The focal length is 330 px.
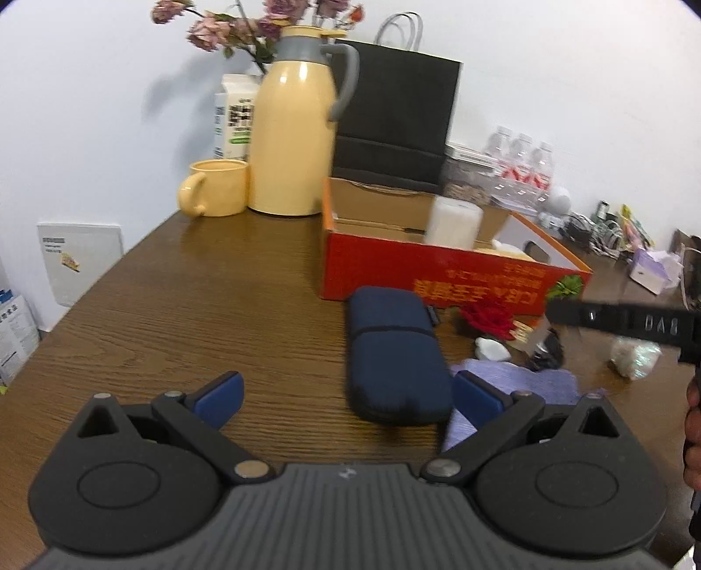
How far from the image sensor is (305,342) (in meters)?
0.262

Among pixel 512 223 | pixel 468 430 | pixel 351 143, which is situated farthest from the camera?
pixel 351 143

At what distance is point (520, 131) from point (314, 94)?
53.7 cm

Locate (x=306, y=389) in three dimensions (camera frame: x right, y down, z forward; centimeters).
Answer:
(-2.9, 6.7, 22.0)

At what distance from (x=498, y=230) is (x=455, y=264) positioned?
0.952 ft

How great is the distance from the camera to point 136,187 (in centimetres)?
70.6

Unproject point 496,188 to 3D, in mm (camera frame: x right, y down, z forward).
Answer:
(344, -243, 682)

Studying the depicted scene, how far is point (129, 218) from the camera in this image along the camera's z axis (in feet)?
2.454

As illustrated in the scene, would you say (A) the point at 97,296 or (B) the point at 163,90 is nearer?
(A) the point at 97,296

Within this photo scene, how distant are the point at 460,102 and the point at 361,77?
25.6 cm

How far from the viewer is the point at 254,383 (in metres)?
0.216

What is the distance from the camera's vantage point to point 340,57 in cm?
49.7

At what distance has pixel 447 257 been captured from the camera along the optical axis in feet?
0.966

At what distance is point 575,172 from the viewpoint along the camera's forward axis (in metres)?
0.691

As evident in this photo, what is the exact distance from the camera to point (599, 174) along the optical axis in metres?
0.686

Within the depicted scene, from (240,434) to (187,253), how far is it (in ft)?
0.860

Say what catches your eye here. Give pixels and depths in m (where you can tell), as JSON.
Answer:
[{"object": "yellow thermos", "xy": [294, 132], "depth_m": 0.436}, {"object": "milk carton", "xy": [235, 119], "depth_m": 0.488}, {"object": "open red cardboard box", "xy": [438, 272], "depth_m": 0.303}, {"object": "navy pouch", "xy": [394, 355], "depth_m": 0.222}, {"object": "lilac cloth", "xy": [522, 386]}, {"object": "black paper bag", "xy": [394, 114], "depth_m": 0.554}]

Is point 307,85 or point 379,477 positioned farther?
point 307,85
